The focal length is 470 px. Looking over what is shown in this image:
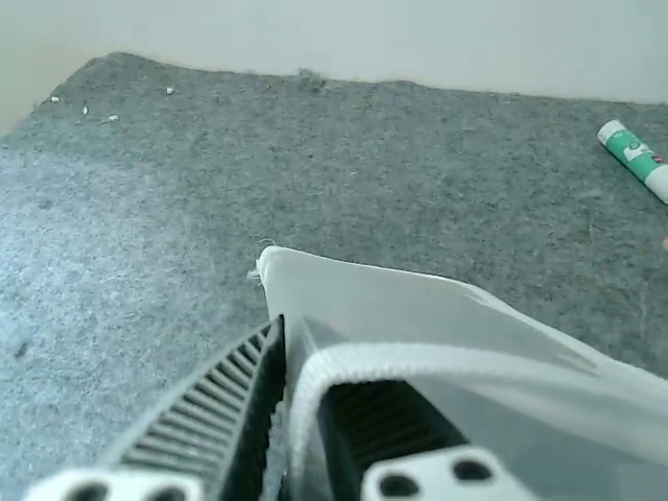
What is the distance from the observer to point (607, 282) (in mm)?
328

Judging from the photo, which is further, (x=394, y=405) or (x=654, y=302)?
(x=654, y=302)

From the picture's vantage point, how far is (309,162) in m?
0.413

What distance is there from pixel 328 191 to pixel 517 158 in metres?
0.164

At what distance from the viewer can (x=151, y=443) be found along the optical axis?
0.084 m

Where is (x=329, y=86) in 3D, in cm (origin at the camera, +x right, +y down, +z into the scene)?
(-0.4, -17.1, 48.0)

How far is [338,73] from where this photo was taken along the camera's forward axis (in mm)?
497

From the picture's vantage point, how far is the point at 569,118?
0.433m

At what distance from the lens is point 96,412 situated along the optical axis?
0.280 m

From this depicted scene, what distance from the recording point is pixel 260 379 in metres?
0.106

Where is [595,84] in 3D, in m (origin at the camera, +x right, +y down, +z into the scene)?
(0.243, -0.158, 0.438)

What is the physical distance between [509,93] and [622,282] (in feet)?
0.723

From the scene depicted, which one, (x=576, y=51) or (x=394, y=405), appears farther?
(x=576, y=51)

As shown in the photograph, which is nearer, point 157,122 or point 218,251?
point 218,251

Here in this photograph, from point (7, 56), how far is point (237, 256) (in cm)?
49.3

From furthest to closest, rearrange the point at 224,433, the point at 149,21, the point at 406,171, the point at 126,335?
the point at 149,21
the point at 406,171
the point at 126,335
the point at 224,433

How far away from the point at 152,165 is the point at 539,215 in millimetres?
327

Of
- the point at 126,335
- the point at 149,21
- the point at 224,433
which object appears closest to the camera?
the point at 224,433

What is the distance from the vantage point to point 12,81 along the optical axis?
0.625 metres

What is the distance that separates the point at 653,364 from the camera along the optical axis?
0.941 ft

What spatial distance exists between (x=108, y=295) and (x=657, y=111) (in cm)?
49.5

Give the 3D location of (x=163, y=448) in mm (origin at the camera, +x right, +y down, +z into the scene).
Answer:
(-30, 34, 83)
